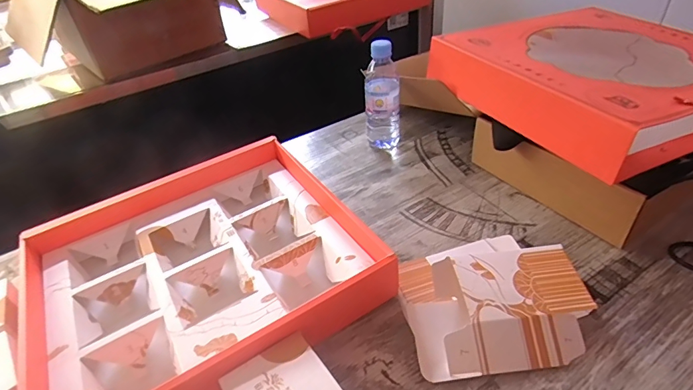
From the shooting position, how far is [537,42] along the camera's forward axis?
0.665 m

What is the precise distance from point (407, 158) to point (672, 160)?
0.365m

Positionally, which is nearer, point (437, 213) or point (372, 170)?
point (437, 213)

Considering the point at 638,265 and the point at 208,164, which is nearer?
the point at 638,265

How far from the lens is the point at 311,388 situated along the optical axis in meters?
0.369

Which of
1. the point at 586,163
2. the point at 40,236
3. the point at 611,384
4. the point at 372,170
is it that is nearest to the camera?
the point at 611,384

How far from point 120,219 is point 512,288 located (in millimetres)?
524

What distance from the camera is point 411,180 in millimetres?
672

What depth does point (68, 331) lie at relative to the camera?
0.461m

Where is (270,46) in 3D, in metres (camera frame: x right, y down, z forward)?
(-0.195, -0.382, 1.067)

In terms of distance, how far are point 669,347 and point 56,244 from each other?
738 mm

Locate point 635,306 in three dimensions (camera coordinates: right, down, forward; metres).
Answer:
(0.322, 0.124, 0.463)

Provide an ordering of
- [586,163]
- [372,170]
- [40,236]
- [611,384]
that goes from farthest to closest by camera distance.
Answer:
[372,170]
[40,236]
[586,163]
[611,384]

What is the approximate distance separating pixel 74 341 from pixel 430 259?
1.352ft

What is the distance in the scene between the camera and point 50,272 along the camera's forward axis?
53.5 cm

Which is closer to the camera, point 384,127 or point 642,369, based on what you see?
point 642,369

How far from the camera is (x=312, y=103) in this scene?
111.7cm

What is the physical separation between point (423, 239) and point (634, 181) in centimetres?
26.0

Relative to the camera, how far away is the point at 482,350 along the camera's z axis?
16.51 inches

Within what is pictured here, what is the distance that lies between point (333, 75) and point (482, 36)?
1.526ft

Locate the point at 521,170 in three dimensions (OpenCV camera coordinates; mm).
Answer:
(256, -36, 610)

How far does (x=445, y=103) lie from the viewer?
68.1cm

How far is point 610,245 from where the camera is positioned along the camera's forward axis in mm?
532
